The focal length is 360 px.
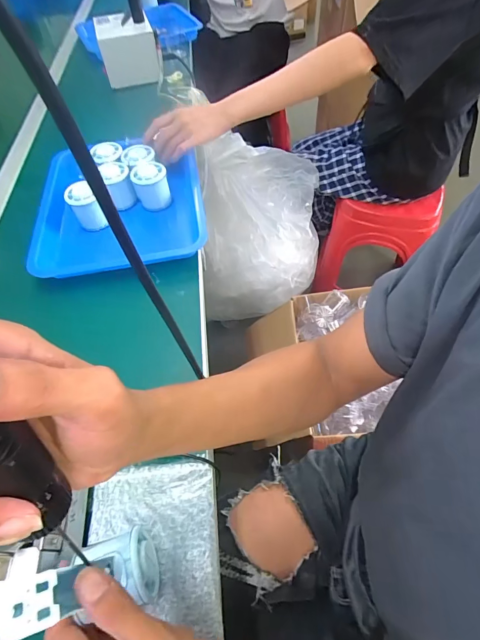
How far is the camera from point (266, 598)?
15.48 inches

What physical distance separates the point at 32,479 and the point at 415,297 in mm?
265

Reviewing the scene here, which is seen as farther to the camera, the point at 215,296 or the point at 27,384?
the point at 215,296

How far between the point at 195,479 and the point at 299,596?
0.20 metres

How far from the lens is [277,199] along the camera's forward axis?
0.93 meters

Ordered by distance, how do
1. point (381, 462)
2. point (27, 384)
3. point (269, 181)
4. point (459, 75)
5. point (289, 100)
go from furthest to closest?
point (269, 181), point (459, 75), point (289, 100), point (381, 462), point (27, 384)

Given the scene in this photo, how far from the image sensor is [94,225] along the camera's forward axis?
0.58m

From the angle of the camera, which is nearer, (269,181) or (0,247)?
(0,247)

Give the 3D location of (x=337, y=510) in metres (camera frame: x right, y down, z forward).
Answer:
(0.124, 0.242, 0.451)

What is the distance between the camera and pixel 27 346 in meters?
0.17

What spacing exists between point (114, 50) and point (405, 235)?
84.7 cm

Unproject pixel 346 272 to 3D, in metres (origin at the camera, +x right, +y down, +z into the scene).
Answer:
(0.439, -0.197, 1.459)

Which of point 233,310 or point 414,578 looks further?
point 233,310

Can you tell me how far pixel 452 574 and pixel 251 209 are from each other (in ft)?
2.72

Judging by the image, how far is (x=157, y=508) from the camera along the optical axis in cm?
35.2

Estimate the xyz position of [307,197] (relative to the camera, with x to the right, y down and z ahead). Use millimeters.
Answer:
(180, -329, 949)

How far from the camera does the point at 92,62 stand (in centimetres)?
100.9

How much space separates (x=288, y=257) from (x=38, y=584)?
0.85 metres

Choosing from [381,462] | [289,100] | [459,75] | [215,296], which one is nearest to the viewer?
[381,462]

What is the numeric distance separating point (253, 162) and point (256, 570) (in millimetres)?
803

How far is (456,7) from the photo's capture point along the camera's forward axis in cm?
54.6

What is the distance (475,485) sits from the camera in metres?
0.22

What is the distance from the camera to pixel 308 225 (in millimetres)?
927
